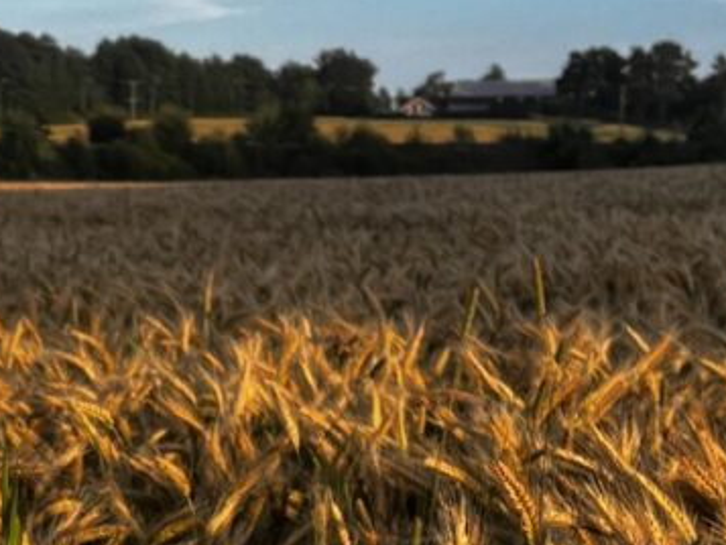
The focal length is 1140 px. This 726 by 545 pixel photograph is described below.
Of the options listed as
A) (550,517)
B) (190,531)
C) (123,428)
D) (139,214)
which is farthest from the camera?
(139,214)

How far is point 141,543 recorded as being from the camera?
141cm

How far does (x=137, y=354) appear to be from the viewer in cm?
218

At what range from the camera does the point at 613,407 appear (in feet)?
5.61

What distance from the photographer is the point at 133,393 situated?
184 cm

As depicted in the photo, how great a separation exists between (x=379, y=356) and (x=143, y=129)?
2477 inches

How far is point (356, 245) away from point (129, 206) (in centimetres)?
749

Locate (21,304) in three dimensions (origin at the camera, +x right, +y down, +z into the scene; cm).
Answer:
(-103, 9, 363)

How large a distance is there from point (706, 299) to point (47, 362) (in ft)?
5.57

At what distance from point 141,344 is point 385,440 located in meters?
1.14

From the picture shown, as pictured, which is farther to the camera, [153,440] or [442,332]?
[442,332]

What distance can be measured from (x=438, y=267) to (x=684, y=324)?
1469 millimetres

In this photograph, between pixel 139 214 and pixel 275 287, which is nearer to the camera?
pixel 275 287

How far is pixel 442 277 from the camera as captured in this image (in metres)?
3.75

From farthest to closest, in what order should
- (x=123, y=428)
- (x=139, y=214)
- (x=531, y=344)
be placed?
(x=139, y=214) > (x=531, y=344) > (x=123, y=428)

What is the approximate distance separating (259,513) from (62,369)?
88 cm

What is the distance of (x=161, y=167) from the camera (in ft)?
184

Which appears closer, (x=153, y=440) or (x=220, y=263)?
(x=153, y=440)

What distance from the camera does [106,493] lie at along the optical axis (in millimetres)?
1432

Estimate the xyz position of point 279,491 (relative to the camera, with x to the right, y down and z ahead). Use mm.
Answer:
(-103, 277, 1479)

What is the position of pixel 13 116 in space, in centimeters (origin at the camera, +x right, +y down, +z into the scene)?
(-1762, -794, 5987)

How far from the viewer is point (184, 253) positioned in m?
5.59

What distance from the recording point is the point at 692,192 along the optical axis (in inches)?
408
